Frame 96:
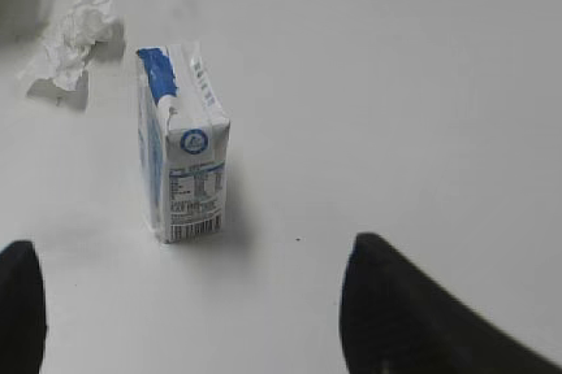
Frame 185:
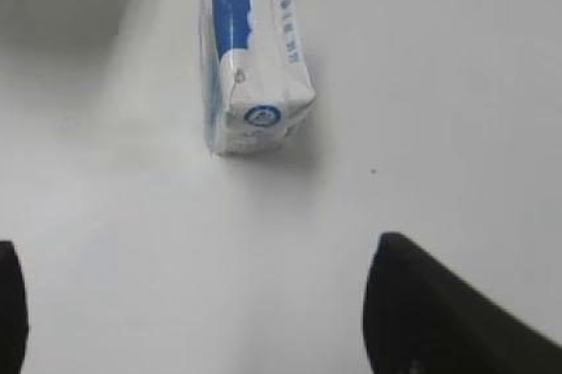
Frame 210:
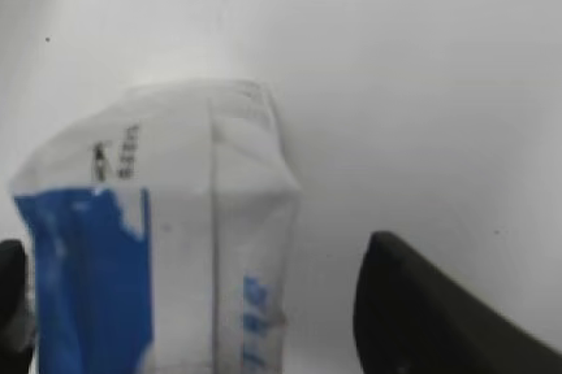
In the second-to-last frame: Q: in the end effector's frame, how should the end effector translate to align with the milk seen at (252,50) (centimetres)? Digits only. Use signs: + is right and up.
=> 2.3, 1.1
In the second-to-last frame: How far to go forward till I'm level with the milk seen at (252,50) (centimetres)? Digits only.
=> 13.1
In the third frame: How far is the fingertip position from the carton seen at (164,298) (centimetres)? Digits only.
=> 3.8
